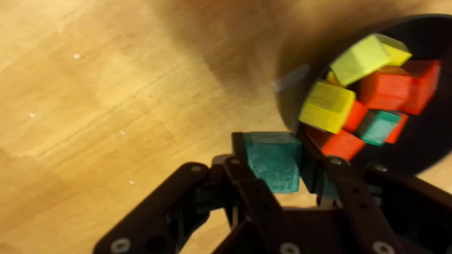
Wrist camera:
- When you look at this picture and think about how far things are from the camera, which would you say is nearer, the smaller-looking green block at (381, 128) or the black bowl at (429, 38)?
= black bowl
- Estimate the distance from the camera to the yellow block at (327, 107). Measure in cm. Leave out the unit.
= 22.3
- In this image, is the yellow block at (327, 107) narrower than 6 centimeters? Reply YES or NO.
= YES
